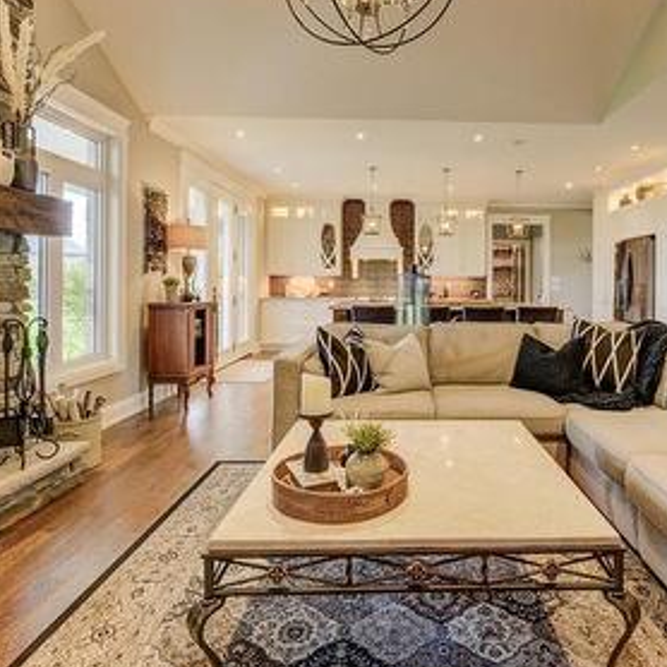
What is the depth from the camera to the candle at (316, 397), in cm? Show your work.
Opposite edges: (314, 374), (314, 416)
Real size across the line of sight ≈ 13.9 cm
Size in pixels = 416 - 374 = 42 px
Focal length ≈ 560 px
Depth = focal length · real size / size in pixels = 560 · 13.9 / 42 = 185.3 cm
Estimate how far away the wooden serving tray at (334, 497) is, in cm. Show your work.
Opposite edges: (271, 491), (408, 485)
Real size across the line of sight ≈ 38.8 cm
Size in pixels = √((408 - 271)² + (491 - 485)²) = 137 px
Depth = focal length · real size / size in pixels = 560 · 38.8 / 137 = 158.6 cm
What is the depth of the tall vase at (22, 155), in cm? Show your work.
Opposite edges: (16, 121), (28, 190)
Real size across the line of sight ≈ 35.8 cm
Size in pixels = √((28 - 16)² + (190 - 121)²) = 70 px
Depth = focal length · real size / size in pixels = 560 · 35.8 / 70 = 286.4 cm
